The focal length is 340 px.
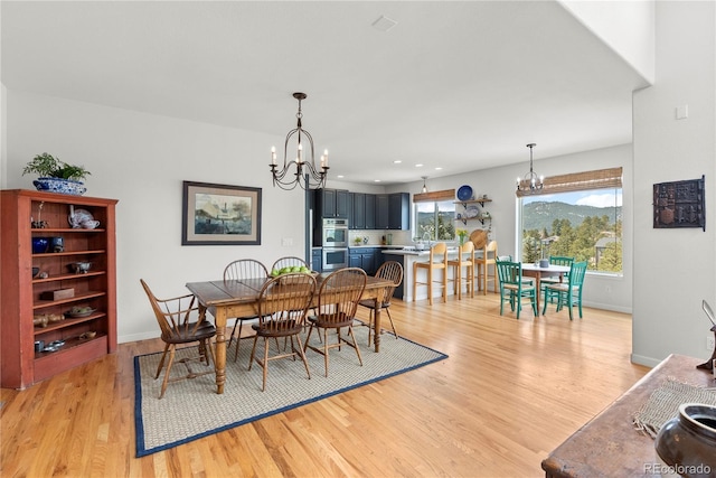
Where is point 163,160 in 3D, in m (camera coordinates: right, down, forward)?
(-2.27, -0.92, 3.96)

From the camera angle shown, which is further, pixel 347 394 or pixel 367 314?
pixel 367 314

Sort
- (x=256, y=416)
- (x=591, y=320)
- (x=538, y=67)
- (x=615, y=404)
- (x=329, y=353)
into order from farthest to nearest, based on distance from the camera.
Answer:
(x=591, y=320) → (x=329, y=353) → (x=538, y=67) → (x=256, y=416) → (x=615, y=404)

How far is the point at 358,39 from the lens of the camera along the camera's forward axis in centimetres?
239

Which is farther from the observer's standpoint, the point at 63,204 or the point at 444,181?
the point at 444,181

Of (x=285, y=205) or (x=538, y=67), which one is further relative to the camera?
(x=285, y=205)

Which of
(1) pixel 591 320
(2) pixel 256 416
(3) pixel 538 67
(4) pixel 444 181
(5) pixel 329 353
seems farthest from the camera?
(4) pixel 444 181

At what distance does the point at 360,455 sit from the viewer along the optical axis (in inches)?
74.7

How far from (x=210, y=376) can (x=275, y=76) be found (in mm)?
2637

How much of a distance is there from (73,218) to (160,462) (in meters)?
2.57

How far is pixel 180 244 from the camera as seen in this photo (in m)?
4.07

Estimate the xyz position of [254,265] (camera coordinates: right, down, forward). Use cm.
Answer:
(-138, 36, 453)

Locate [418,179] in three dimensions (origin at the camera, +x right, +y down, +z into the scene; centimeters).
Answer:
(154, -150, 855)

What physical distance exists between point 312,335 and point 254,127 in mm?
2717

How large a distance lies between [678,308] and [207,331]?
400 centimetres

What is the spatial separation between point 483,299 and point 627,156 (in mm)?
3159

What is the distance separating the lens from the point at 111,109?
369cm

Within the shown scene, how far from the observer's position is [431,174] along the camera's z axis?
7715 mm

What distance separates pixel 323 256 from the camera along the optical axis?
23.9ft

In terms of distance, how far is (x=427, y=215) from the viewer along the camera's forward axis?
28.3ft

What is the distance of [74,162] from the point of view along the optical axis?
139 inches

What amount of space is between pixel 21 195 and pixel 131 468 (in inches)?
91.6

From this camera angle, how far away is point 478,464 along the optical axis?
5.96 ft
